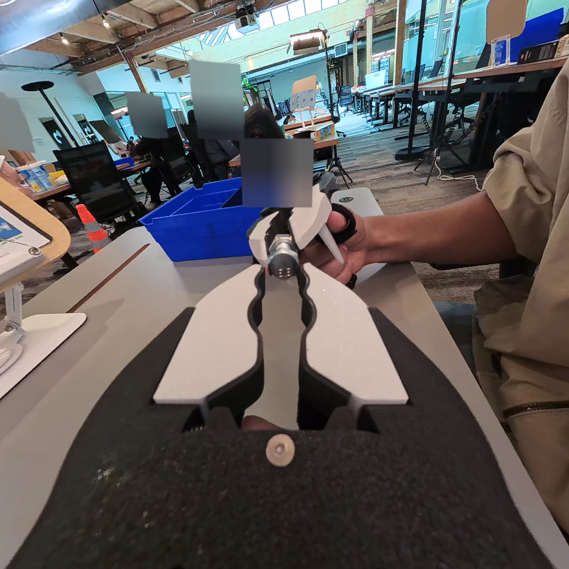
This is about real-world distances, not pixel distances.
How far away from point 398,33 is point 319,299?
24.562 ft

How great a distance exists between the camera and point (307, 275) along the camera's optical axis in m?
0.115

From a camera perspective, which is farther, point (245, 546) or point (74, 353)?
point (74, 353)

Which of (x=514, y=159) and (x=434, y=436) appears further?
(x=514, y=159)

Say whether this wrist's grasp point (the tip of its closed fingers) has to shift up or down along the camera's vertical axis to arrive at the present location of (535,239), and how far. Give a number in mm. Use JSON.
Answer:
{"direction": "up", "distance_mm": 49}

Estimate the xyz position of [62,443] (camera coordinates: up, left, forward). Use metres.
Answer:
(-0.157, 0.220, 0.237)

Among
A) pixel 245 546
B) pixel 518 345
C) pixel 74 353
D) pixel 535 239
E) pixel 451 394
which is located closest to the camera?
pixel 245 546

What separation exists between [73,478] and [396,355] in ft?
0.274

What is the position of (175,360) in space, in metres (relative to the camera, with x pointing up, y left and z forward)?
(-0.023, 0.033, 0.073)

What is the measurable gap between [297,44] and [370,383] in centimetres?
285.1

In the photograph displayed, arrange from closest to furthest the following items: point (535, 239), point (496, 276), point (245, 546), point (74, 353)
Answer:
1. point (245, 546)
2. point (535, 239)
3. point (74, 353)
4. point (496, 276)

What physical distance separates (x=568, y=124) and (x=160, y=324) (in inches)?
20.58

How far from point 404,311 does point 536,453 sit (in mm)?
182

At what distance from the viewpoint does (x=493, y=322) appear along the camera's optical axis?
354 mm

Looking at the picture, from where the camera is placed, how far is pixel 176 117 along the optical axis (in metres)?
2.669

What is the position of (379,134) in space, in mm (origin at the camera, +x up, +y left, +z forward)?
(3094, -1968, 4930)

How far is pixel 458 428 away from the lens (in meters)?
0.056

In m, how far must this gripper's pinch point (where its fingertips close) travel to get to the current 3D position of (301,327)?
0.163

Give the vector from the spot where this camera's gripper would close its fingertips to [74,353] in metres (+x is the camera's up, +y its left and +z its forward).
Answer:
(-0.109, 0.300, 0.199)

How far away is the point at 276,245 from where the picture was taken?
5.80 inches

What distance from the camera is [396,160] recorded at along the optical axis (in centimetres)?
338.8

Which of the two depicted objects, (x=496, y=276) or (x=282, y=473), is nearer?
(x=282, y=473)

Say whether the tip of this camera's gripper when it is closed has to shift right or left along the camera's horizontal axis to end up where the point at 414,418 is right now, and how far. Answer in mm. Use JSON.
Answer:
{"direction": "right", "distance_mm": 33}

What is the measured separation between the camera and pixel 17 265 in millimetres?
300

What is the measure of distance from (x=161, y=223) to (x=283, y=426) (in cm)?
40.5

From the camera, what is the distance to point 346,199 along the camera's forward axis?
23.69 inches

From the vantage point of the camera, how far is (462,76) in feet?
6.591
